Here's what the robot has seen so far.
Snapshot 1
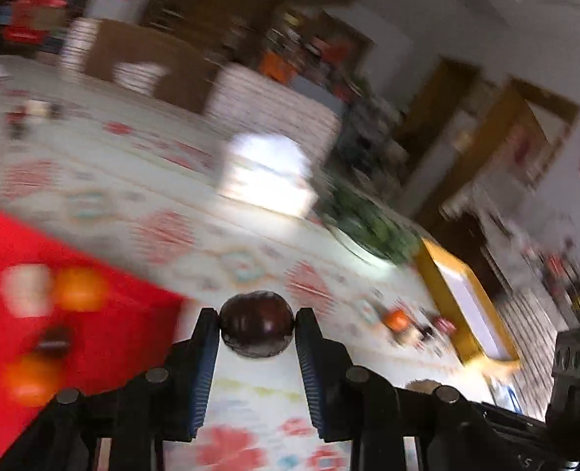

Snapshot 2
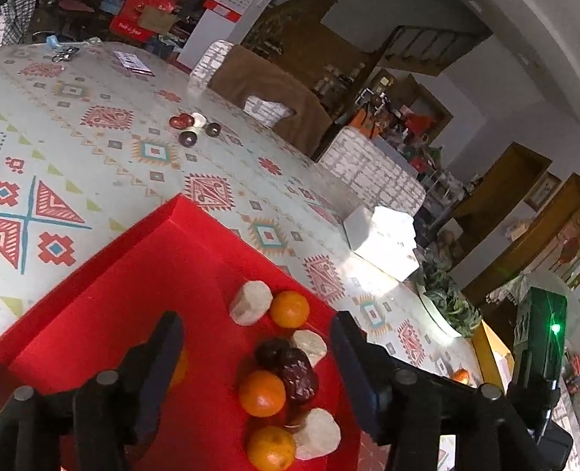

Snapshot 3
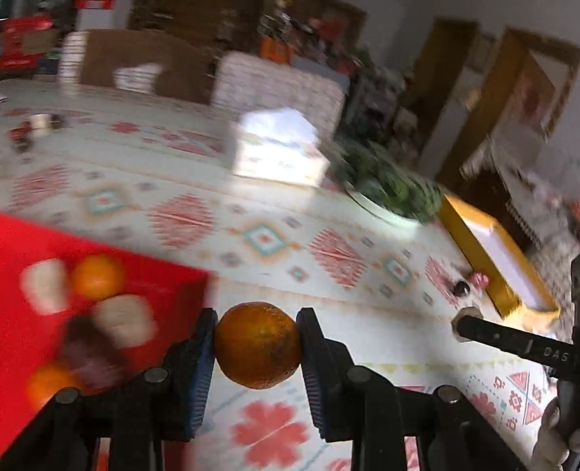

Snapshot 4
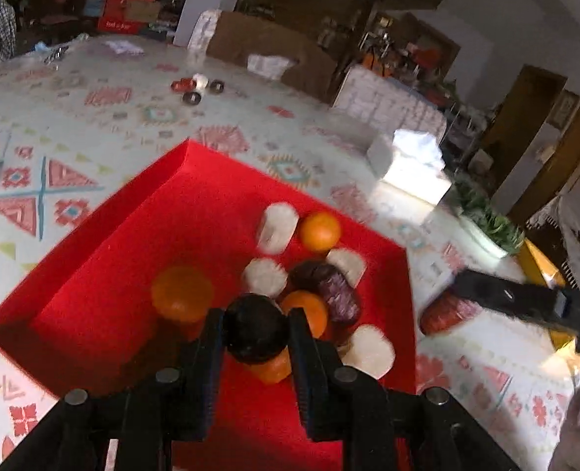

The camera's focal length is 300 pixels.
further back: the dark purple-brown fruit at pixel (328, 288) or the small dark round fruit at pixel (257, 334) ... dark purple-brown fruit
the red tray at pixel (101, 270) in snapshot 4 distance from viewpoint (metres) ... 0.16
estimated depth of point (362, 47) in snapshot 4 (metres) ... 2.36
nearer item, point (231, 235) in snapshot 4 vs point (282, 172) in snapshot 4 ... point (231, 235) in snapshot 4
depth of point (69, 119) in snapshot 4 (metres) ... 0.26
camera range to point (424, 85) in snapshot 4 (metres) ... 2.48
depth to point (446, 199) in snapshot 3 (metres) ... 0.58
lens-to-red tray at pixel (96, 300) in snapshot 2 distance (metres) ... 0.17
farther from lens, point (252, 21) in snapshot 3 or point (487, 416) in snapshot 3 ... point (252, 21) in snapshot 3
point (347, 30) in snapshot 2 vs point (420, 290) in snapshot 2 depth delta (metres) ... 3.23
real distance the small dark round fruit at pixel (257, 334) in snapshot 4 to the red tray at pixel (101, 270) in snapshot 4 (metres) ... 0.12
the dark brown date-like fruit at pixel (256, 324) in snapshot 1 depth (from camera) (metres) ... 0.12
